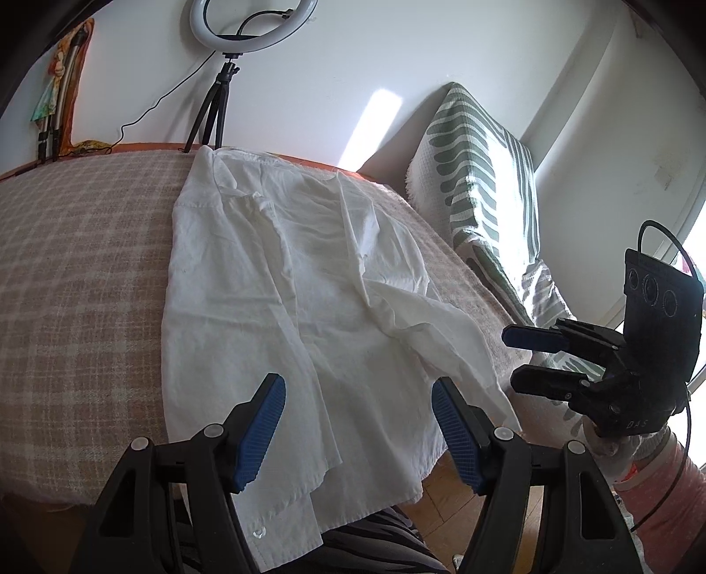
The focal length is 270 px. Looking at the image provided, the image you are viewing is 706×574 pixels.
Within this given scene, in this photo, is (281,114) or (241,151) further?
(281,114)

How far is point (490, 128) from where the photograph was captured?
643 mm

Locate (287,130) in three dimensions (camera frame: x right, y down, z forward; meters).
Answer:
(-0.168, -0.432, 0.552)

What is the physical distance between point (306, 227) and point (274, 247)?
3.94 inches

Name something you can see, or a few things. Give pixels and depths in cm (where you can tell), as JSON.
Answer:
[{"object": "tripod", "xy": [220, 88]}, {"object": "green-and-white patterned sofa cover", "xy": [485, 185], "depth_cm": 63.2}, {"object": "round table", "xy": [79, 274]}, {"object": "white button shirt", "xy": [282, 282], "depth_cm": 24.7}]

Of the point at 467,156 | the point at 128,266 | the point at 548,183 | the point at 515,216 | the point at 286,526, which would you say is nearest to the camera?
the point at 286,526

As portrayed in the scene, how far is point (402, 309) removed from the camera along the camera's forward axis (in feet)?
0.934

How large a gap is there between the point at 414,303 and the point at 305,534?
0.238 m

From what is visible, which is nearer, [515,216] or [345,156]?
[345,156]

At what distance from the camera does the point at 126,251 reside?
20.0 cm

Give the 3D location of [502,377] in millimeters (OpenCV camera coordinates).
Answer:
(209, 103, 339)

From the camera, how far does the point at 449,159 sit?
63.4 centimetres

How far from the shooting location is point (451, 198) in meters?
0.662

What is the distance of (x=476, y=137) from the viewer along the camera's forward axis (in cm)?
59.7

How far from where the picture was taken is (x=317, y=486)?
138 millimetres

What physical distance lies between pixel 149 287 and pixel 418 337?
0.259m

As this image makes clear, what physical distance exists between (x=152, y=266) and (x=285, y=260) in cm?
13.8

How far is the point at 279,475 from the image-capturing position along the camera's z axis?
0.425ft
